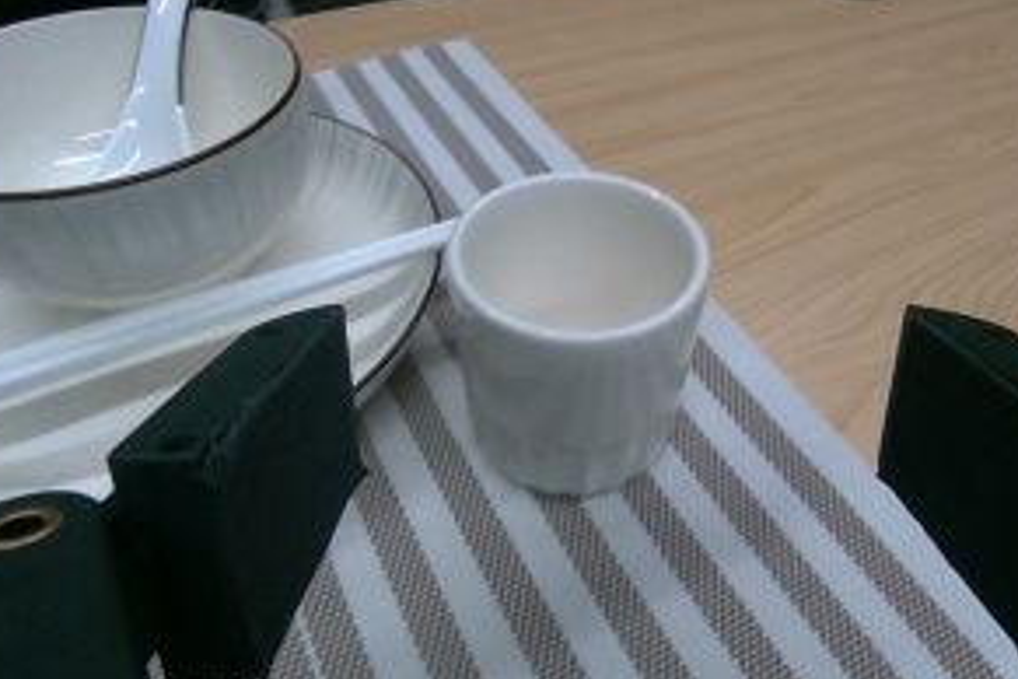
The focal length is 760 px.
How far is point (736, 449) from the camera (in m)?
0.231
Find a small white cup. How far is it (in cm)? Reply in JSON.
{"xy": [578, 253], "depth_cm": 22.1}
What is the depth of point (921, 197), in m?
0.321
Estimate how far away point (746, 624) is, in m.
0.195
